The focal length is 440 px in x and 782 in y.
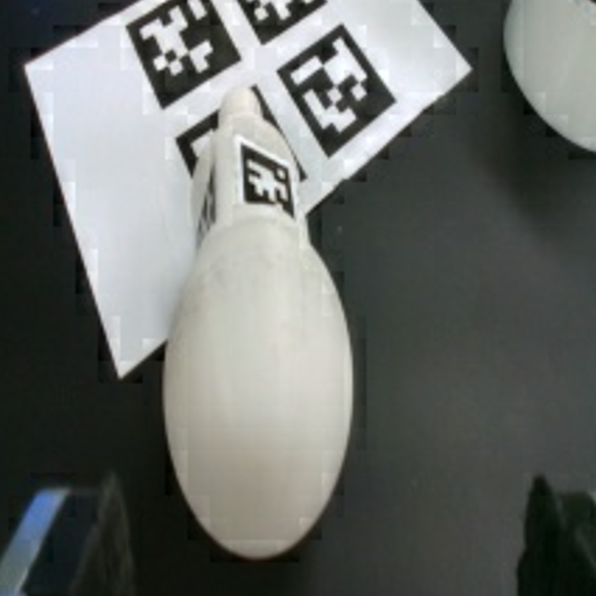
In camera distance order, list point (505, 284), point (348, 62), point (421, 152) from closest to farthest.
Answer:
point (505, 284) → point (421, 152) → point (348, 62)

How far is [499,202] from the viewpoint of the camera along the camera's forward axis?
220 mm

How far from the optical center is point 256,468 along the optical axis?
118 millimetres

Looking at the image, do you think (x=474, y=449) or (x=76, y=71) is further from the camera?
(x=76, y=71)

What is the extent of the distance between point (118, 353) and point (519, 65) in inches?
9.02

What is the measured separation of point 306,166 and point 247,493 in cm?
12.4

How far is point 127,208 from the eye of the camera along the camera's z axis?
0.682 feet

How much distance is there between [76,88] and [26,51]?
0.036m

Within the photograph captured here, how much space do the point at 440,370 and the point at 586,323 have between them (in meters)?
0.070

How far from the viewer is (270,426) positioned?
0.117 m

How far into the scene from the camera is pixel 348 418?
132mm

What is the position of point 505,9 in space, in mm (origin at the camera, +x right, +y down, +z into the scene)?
(131, -103, 278)

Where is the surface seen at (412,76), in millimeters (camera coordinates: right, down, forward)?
(65, -71, 251)

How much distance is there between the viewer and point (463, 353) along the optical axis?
0.188m

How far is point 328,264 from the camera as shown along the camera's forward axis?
20.3 centimetres

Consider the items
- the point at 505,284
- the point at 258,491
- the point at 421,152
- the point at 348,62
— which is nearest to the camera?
the point at 258,491

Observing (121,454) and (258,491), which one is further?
(121,454)

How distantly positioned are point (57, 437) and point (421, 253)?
15.9cm

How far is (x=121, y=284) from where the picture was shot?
0.193 metres

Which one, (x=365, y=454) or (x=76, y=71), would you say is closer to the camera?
(x=365, y=454)

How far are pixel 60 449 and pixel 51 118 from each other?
0.108 meters

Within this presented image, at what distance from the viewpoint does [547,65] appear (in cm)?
23.7

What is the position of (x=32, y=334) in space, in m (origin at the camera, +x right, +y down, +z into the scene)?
(-0.109, 0.008, 0.183)
